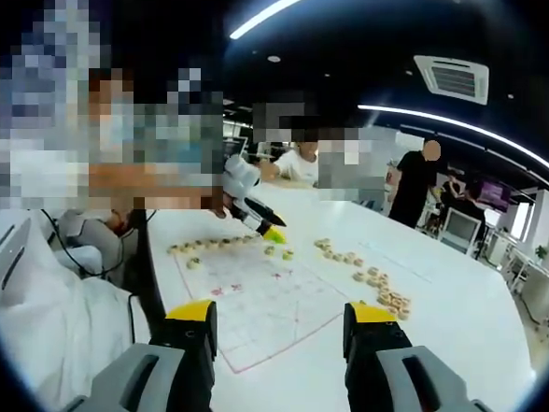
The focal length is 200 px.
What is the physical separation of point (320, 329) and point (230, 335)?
0.133 metres

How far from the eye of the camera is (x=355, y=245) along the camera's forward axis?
0.580 metres

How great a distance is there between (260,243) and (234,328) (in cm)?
26.6

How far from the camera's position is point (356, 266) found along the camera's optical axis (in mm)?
447

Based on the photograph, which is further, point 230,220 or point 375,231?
point 375,231

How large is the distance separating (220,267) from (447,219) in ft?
7.819

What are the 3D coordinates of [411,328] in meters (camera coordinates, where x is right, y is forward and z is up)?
(0.248, 0.241, -0.223)

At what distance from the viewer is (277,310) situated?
275 millimetres

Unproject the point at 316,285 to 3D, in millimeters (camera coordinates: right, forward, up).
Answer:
(80, 355, -154)

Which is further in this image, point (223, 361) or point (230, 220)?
point (230, 220)

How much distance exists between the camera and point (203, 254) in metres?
0.383

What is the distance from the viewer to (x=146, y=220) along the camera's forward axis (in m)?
0.465

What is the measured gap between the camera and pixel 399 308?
0.284 m

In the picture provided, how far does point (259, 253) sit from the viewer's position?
43.5 centimetres

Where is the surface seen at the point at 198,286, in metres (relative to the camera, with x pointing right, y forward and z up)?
(-0.127, 0.289, -0.132)

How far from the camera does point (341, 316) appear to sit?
277 mm

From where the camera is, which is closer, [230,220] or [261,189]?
[230,220]

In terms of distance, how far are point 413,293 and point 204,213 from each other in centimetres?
62.9

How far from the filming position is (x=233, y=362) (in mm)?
174

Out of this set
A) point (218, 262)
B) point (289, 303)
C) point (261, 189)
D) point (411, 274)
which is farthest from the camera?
point (261, 189)

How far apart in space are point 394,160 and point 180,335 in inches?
193.01

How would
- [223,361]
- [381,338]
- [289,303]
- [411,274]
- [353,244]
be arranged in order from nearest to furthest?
[381,338] → [223,361] → [289,303] → [411,274] → [353,244]

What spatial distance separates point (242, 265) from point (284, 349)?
198mm
